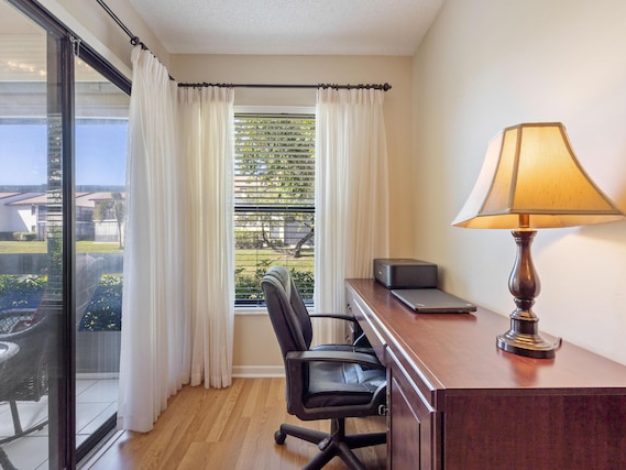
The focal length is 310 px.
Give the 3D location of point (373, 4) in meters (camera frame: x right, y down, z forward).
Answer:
(0.38, -1.44, 1.95)

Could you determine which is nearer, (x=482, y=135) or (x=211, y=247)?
(x=482, y=135)

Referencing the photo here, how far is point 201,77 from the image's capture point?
8.15ft

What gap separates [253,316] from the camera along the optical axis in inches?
99.5

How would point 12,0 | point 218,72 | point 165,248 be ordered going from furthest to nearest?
point 218,72, point 165,248, point 12,0

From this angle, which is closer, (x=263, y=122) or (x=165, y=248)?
(x=165, y=248)

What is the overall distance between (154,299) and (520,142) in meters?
1.97

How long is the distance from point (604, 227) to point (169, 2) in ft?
8.16

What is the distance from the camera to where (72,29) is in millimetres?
1423

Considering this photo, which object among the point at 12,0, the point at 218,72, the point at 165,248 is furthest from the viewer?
the point at 218,72

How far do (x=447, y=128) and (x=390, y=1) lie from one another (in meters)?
0.87

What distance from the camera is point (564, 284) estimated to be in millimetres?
1016

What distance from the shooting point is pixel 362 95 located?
238cm

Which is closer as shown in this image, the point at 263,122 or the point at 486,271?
the point at 486,271

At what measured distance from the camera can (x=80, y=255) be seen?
5.27 feet

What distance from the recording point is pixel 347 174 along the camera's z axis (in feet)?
7.75

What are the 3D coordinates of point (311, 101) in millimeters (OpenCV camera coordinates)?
(-10, -1061, 2473)

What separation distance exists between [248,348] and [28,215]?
5.66 feet

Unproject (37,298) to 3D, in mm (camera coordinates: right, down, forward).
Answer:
(-1179, 274, 1331)

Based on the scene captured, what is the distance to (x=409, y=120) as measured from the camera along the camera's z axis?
2.50 m

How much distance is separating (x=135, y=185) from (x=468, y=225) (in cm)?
175

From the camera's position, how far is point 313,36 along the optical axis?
7.41 ft

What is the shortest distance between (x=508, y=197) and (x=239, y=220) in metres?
2.11
